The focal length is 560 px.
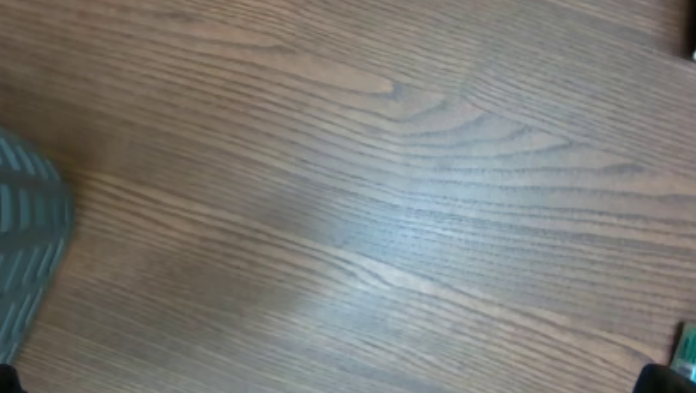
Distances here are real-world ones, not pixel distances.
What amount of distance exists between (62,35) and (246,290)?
21.8 centimetres

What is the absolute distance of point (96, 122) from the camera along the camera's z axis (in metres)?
0.370

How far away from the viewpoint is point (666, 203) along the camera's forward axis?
413 mm

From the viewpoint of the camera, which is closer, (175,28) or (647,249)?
(175,28)

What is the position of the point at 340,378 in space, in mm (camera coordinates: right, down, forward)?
(-6, 125, 383)

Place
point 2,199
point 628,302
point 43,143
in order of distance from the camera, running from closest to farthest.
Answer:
1. point 2,199
2. point 43,143
3. point 628,302

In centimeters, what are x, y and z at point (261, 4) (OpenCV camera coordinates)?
(-6.1, -13.4, 38.5)

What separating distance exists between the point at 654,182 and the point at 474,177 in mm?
129

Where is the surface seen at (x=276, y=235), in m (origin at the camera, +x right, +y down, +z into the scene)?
(-0.050, 0.027, 0.381)

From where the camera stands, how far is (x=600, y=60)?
1.348ft

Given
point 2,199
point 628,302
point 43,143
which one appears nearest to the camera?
point 2,199

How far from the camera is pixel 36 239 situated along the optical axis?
0.289 m

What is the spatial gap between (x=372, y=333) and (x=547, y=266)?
131mm

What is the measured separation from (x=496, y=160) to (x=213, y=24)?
219 mm

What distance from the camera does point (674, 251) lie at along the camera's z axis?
412 millimetres

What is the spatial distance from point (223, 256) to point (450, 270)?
15.7 cm

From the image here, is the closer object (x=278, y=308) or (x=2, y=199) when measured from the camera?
(x=2, y=199)

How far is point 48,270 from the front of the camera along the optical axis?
13.41 inches

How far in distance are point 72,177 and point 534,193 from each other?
320 millimetres

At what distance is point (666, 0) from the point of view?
41.8 cm

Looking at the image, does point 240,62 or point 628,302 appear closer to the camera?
point 240,62

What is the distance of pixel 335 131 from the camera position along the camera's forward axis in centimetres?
38.8

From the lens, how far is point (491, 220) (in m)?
0.398
